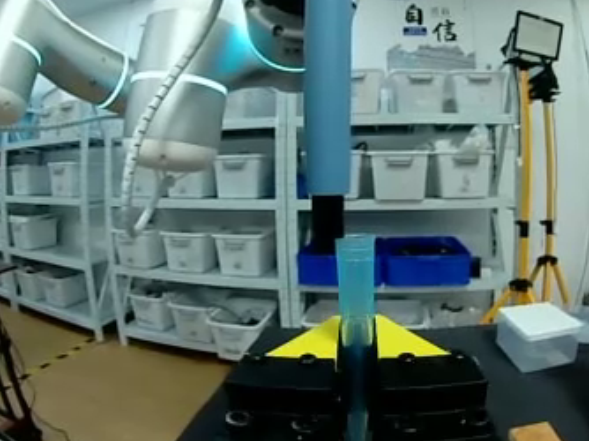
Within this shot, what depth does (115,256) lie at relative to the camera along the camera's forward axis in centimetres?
223.2

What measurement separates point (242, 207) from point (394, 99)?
0.961 meters

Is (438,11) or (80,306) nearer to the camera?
(438,11)

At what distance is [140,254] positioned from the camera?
210.3 centimetres

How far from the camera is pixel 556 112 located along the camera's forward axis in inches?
76.81

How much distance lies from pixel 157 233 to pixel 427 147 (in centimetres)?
161.8

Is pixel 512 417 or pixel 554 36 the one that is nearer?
pixel 512 417

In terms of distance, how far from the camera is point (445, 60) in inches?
82.14

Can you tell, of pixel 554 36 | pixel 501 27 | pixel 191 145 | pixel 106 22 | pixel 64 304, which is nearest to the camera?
pixel 191 145

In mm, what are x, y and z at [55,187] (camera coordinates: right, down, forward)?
(-1722, -179, 2251)

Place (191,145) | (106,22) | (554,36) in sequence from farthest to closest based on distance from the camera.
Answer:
1. (106,22)
2. (554,36)
3. (191,145)

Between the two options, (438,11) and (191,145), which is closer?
(191,145)

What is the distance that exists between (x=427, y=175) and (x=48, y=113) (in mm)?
2621

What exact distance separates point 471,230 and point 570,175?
2.665 ft

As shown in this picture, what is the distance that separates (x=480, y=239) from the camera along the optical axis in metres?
2.140

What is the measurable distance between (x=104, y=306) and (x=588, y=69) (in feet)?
12.649

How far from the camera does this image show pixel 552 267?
1.635m

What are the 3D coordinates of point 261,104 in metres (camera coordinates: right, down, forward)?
(-0.196, -0.643, 2.027)

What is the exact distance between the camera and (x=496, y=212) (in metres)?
2.041

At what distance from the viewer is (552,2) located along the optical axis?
1.856 metres

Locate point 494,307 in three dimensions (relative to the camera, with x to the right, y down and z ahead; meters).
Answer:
(0.939, 0.443, 1.570)

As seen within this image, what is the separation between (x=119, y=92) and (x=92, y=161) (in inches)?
85.55

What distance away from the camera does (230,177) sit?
77.80 inches
